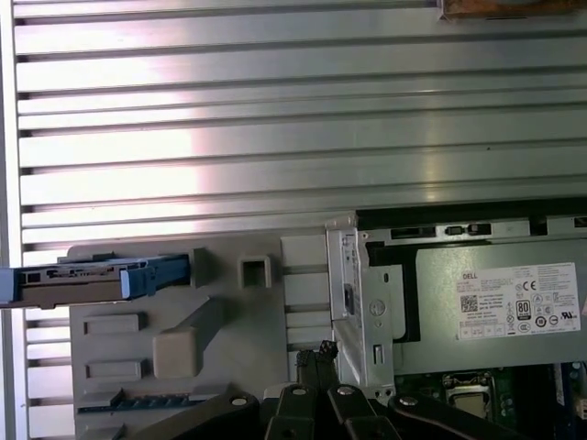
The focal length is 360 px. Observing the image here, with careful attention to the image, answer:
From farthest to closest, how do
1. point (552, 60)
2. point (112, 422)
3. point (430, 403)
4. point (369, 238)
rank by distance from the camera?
point (552, 60) → point (112, 422) → point (369, 238) → point (430, 403)

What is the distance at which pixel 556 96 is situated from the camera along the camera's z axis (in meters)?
0.386

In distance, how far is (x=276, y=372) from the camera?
367mm

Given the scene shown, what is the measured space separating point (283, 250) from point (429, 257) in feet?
0.599

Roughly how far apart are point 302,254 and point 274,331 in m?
0.083

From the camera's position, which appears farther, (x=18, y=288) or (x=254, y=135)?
(x=254, y=135)

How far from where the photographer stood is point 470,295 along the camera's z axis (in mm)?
221

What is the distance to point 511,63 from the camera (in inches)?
15.19

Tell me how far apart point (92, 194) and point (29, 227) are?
74mm

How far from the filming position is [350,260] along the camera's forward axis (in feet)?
1.077

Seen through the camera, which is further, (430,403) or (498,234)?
(498,234)

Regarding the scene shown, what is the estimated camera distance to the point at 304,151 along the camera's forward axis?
380 mm

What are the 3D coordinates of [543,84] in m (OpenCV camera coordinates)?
(0.269, -0.150, 0.386)

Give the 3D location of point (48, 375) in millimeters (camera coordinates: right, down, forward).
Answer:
(-252, 155, 368)

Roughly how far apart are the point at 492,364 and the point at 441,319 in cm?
4.3

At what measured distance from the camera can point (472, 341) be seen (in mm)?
220

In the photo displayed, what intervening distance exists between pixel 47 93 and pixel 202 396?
0.350 metres

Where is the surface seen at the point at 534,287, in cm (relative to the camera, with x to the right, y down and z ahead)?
(14.9, 3.9, 22.2)

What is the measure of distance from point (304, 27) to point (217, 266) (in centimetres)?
26.6

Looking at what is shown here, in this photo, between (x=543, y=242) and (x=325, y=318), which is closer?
(x=543, y=242)

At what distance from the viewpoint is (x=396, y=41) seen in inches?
15.10

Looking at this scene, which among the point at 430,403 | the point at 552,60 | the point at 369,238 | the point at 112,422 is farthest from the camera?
the point at 552,60

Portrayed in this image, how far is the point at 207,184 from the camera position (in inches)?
14.86
